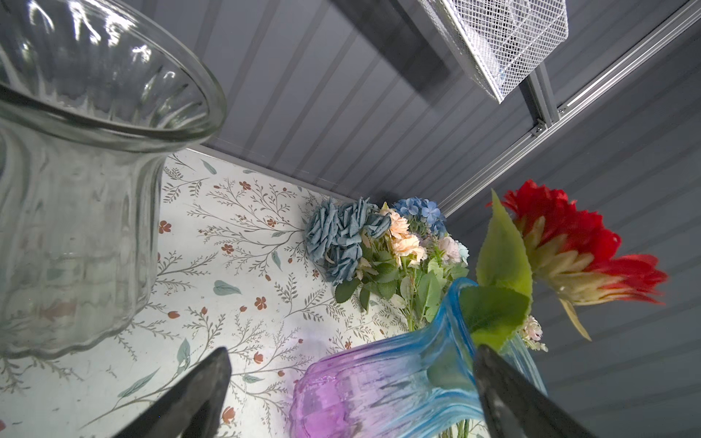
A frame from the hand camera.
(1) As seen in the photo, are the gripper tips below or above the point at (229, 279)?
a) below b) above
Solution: a
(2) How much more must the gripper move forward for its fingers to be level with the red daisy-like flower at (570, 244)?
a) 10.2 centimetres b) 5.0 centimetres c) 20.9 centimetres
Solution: b
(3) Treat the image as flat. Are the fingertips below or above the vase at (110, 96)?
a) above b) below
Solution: b
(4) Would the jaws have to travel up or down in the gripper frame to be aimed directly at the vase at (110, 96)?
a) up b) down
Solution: a
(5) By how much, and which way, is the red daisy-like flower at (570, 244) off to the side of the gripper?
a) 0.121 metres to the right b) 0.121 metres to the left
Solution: a
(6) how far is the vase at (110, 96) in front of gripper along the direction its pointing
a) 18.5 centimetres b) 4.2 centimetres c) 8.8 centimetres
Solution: c
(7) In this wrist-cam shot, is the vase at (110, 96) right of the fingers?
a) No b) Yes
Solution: a
